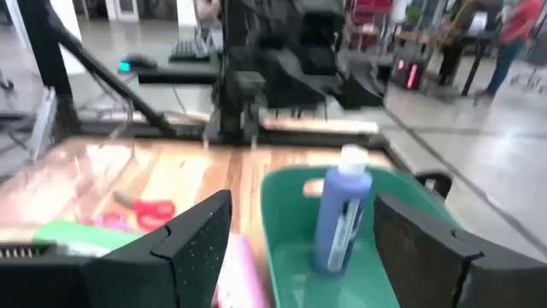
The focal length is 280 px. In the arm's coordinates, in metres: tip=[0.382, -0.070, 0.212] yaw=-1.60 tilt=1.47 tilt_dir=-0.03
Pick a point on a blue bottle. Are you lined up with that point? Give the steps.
Blue bottle: pixel (342, 215)
Spot straight below the gripper: below the picture
Gap right in the picture ≈ 0.071 m
Gap up in the picture ≈ 0.148 m
Picture right, in the arm's axes = (cos(yaw), sin(yaw)) = (cos(-1.60), sin(-1.60)) = (-0.029, -1.000)
Picture up, in the arm's axes = (-sin(yaw), cos(yaw)) = (1.000, -0.029)
Move = gap right × picture right + gap up × picture up = 0.071 × (-0.029, -1.000) + 0.148 × (1.000, -0.029) = (0.146, -0.075) m
Target = tip + move = (0.382, -0.070) + (0.146, -0.075) = (0.528, -0.145) m
Distance to move = √(0.146² + (-0.075)²) = 0.164 m
Lined up (within 0.02 m)? 0.164 ≥ 0.02, so no
